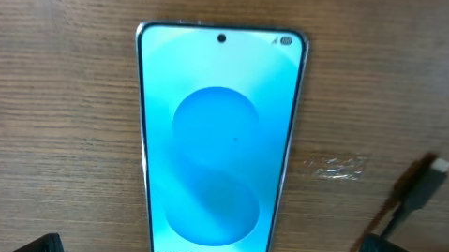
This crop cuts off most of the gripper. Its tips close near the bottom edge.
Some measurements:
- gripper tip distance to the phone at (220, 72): 2.9 inches
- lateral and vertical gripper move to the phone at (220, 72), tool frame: right: 0.1 inches / up: 1.6 inches
